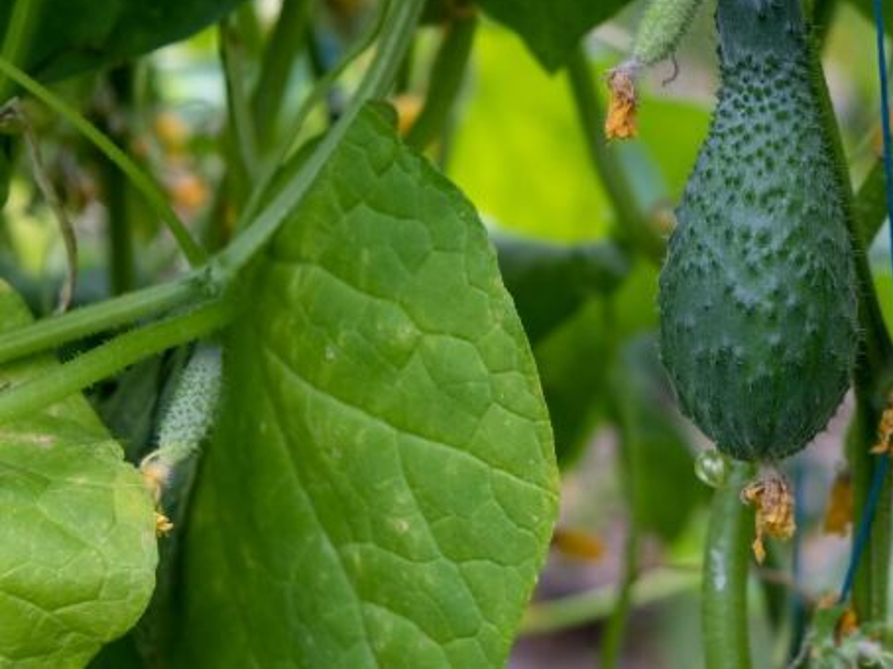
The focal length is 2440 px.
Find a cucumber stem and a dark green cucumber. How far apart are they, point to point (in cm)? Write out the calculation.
Cucumber stem: at (608, 160), depth ≈ 70.2 cm
Dark green cucumber: at (762, 243), depth ≈ 43.6 cm
Gap across the image ≈ 3.8 cm
Depth gap = 70.2 - 43.6 = 26.6 cm
Straight-line distance = √(gap across the image² + depth gap²) = √(3.8² + 26.6²) = 26.9 cm
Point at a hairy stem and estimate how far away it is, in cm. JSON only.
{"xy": [364, 91], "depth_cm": 54.8}
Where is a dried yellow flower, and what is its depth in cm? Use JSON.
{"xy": [770, 510], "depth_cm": 45.7}
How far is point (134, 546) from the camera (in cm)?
46.3
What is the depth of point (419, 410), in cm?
49.3
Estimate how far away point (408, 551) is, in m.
0.490
